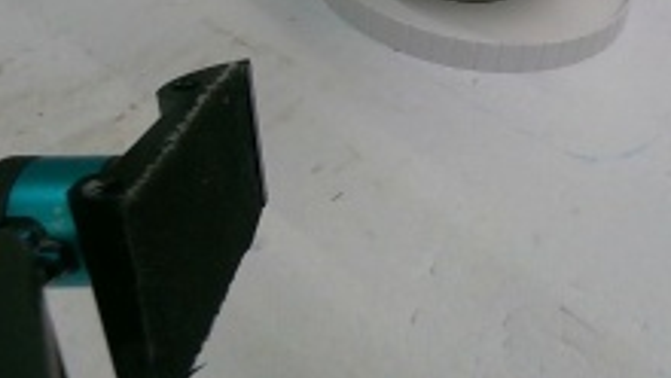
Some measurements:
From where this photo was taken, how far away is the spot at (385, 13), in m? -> That's 0.283 metres.
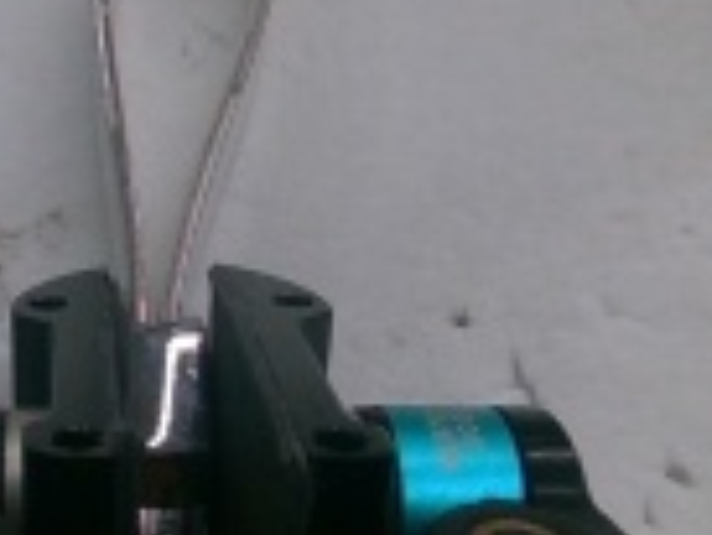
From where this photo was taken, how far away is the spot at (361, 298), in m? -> That's 0.124 metres.
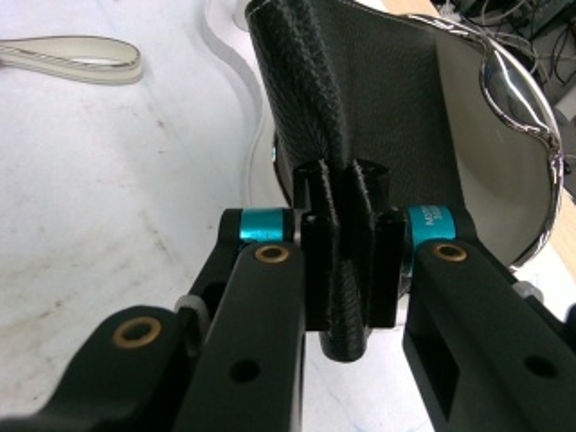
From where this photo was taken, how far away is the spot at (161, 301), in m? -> That's 0.205 metres.
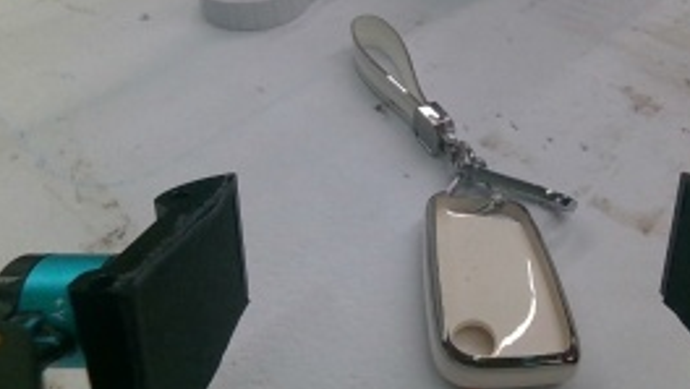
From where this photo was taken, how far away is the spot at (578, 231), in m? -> That's 0.194 metres.
